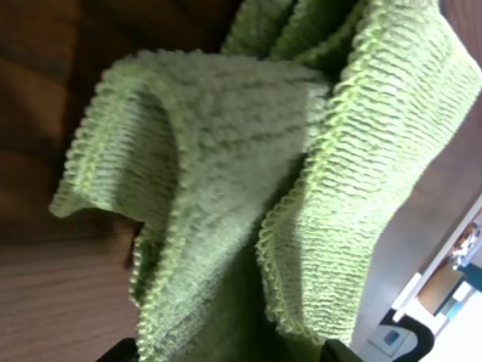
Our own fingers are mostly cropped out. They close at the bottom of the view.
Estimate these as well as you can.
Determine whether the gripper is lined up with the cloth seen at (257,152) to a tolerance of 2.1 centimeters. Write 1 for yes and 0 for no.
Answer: 0
